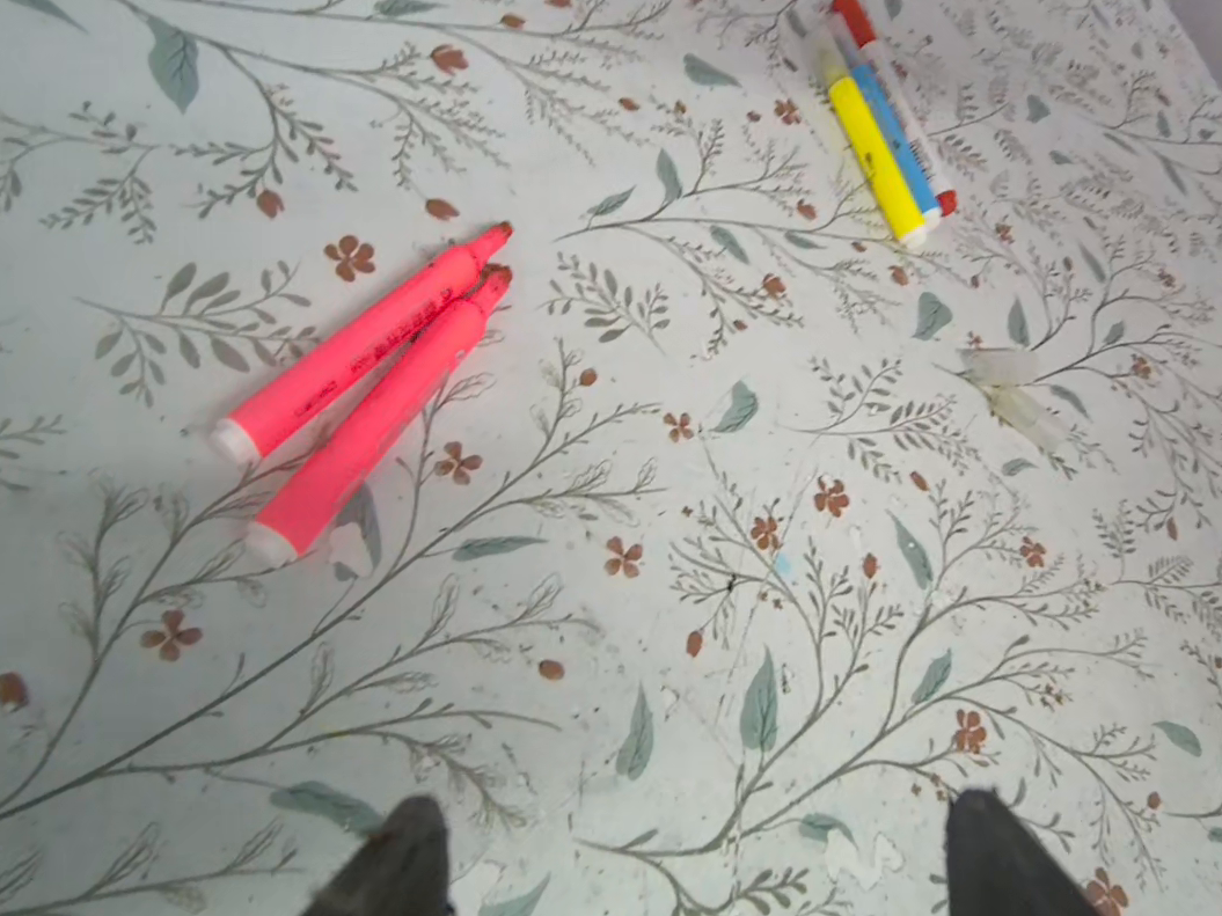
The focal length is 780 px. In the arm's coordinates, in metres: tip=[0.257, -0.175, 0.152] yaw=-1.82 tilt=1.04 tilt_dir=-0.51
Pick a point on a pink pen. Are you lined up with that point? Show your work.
Pink pen: at (297, 395)
Going straight down, the gripper lands at: (475, 858)
Error right in the image ≈ -0.070 m
Error up in the image ≈ 0.113 m
Image right, in the arm's axes = (cos(yaw), sin(yaw)) = (cos(-1.82), sin(-1.82)) = (-0.247, -0.969)
Image up, in the arm's axes = (-sin(yaw), cos(yaw)) = (0.969, -0.247)
Move = error right × image right + error up × image up = -0.070 × (-0.247, -0.969) + 0.113 × (0.969, -0.247) = (0.127, 0.040) m
Target = tip + move = (0.257, -0.175) + (0.127, 0.040) = (0.384, -0.135) m
Distance to move = √(0.127² + 0.040²) = 0.133 m
Lined up (within 0.02 m)? 0.133 ≥ 0.02, so no
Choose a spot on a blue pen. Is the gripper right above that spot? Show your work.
Blue pen: at (860, 67)
Going straight down, the gripper lands at: (475, 858)
Error right in the image ≈ 0.157 m
Error up in the image ≈ 0.359 m
Image right, in the arm's axes = (cos(yaw), sin(yaw)) = (cos(-1.82), sin(-1.82)) = (-0.247, -0.969)
Image up, in the arm's axes = (-sin(yaw), cos(yaw)) = (0.969, -0.247)
Move = error right × image right + error up × image up = 0.157 × (-0.247, -0.969) + 0.359 × (0.969, -0.247) = (0.309, -0.241) m
Target = tip + move = (0.257, -0.175) + (0.309, -0.241) = (0.566, -0.416) m
Distance to move = √(0.309² + (-0.241)²) = 0.392 m
Lined up (within 0.02 m)? 0.392 ≥ 0.02, so no
